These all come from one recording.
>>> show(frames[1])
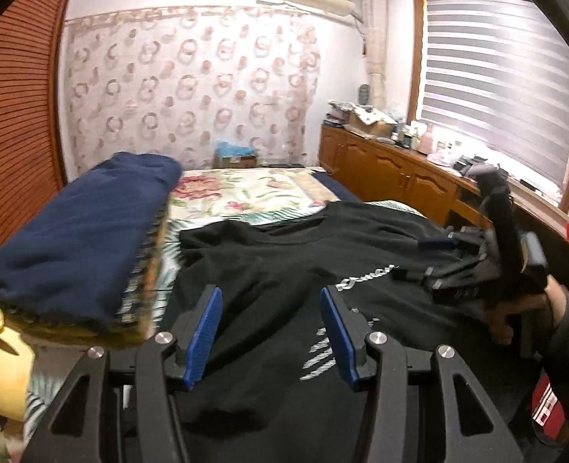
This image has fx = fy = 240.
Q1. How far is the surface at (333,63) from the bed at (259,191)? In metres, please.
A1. Somewhere around 1.72 m.

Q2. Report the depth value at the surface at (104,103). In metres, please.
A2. Around 1.34 m.

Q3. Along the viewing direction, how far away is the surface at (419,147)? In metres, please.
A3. The camera is 1.54 m from the surface at (419,147).

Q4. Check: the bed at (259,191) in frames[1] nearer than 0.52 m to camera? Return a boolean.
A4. False

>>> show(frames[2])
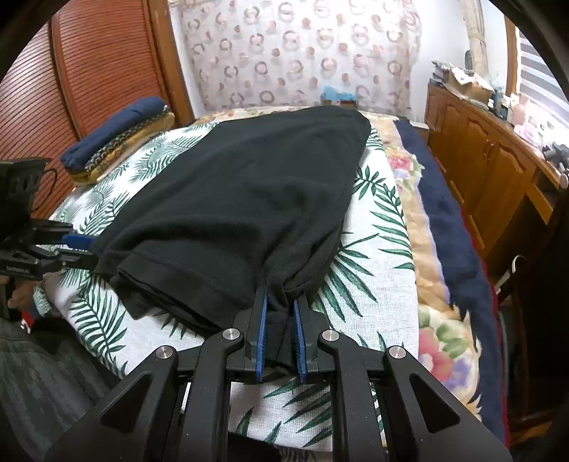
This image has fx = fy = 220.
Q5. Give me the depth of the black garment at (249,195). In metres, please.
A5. Looks like 0.17 m.

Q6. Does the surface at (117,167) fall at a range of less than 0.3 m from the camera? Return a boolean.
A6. False

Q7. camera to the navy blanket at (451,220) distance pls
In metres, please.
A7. 0.50 m or so.

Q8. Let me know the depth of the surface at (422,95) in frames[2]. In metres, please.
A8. The camera is 1.42 m from the surface at (422,95) in frames[2].

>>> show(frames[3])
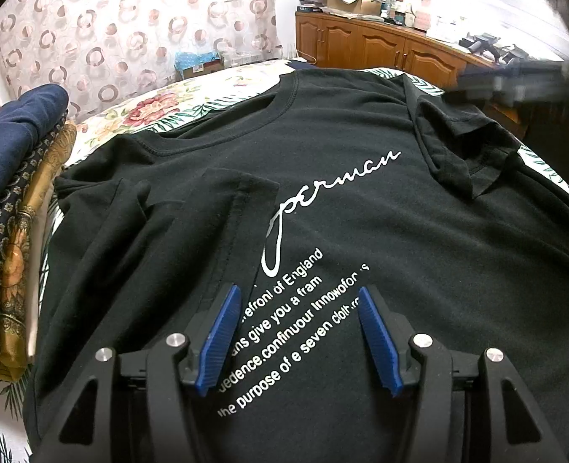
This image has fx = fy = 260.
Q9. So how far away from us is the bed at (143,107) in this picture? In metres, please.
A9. The bed at (143,107) sits about 0.96 m away.

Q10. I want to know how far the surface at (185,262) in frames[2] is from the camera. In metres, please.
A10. Somewhere near 0.14 m.

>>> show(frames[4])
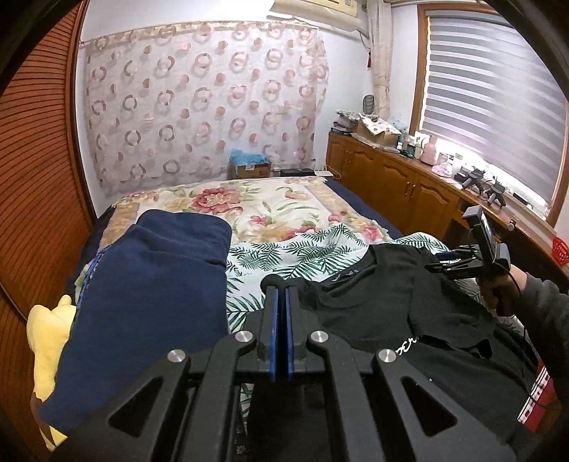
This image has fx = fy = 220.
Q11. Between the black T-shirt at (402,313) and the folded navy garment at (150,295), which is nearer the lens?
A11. The folded navy garment is nearer.

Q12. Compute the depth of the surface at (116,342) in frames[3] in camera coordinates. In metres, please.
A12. The camera is 0.10 m from the surface at (116,342) in frames[3].

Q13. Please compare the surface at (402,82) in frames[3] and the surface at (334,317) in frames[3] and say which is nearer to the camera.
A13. I'd say the surface at (334,317) in frames[3].

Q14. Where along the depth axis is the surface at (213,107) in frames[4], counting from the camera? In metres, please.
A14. Close to 1.58 m.

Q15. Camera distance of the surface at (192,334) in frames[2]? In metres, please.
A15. It's about 0.13 m away.

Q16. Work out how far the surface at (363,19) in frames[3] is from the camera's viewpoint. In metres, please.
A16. That's 1.17 m.

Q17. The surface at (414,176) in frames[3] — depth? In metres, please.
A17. Around 0.18 m.

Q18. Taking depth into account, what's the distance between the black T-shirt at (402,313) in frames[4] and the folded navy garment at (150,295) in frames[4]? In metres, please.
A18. ~0.32 m

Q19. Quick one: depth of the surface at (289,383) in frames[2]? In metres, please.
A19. It's roughly 0.10 m from the lens.

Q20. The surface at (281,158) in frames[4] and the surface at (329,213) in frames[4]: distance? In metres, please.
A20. approx 1.19 m

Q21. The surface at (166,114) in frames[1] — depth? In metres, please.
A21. Somewhere near 1.64 m.

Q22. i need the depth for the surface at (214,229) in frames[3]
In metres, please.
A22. I'd say 0.14 m.

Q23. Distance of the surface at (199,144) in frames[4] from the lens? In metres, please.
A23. Depth: 1.71 m.

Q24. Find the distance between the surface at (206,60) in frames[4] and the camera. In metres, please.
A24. 1.29 m from the camera.

